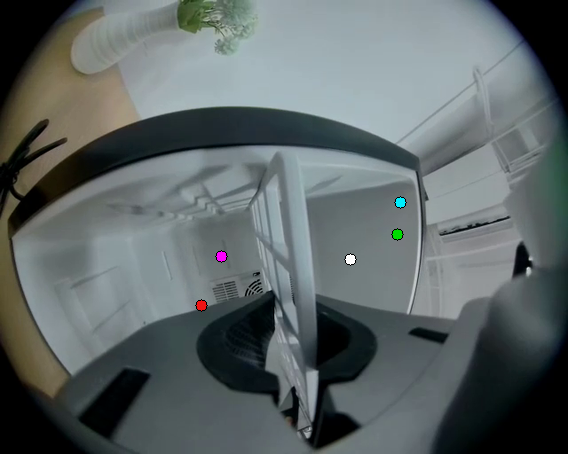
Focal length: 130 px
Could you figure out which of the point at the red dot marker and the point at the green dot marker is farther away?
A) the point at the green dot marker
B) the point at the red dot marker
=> B
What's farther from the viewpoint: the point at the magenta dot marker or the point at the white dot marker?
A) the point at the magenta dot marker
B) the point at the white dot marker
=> A
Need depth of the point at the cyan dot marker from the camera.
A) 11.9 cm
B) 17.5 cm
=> A
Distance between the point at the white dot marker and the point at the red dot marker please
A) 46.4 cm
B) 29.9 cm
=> B
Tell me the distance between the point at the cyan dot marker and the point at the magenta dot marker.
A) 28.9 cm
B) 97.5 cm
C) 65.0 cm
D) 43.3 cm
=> A
